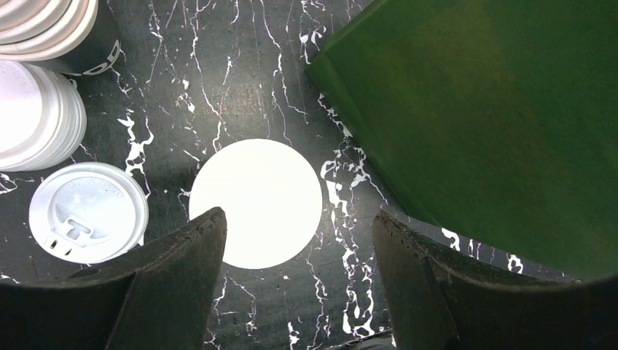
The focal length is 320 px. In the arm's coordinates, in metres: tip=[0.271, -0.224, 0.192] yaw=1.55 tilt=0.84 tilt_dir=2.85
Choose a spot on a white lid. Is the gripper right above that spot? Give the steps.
White lid: at (89, 207)
Spot straight below the gripper: (250, 182)
Error right in the picture ≈ -0.139 m
Error up in the picture ≈ -0.018 m
Picture right, in the arm's axes = (cos(yaw), sin(yaw)) = (cos(1.55), sin(1.55)) = (0.021, 1.000)
Picture up, in the arm's axes = (-sin(yaw), cos(yaw)) = (-1.000, 0.021)
Move = error right * picture right + error up * picture up = -0.139 * (0.021, 1.000) + (-0.018) * (-1.000, 0.021) = (0.015, -0.139) m
Target = tip + move = (0.271, -0.224) + (0.015, -0.139) = (0.286, -0.363) m
Distance to move = sqrt(0.015^2 + (-0.139)^2) = 0.140 m
Lined up (within 0.02 m)? 0.140 >= 0.02, so no
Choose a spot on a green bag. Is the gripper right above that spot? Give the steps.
Green bag: at (466, 84)
Spot straight below the gripper: (250, 182)
Error right in the picture ≈ 0.081 m
Error up in the picture ≈ 0.064 m
Picture right, in the arm's axes = (cos(yaw), sin(yaw)) = (cos(1.55), sin(1.55)) = (0.021, 1.000)
Picture up, in the arm's axes = (-sin(yaw), cos(yaw)) = (-1.000, 0.021)
Move = error right * picture right + error up * picture up = 0.081 * (0.021, 1.000) + 0.064 * (-1.000, 0.021) = (-0.062, 0.082) m
Target = tip + move = (0.271, -0.224) + (-0.062, 0.082) = (0.209, -0.142) m
Distance to move = sqrt((-0.062)^2 + 0.082^2) = 0.103 m
Lined up (within 0.02 m)? 0.103 >= 0.02, so no
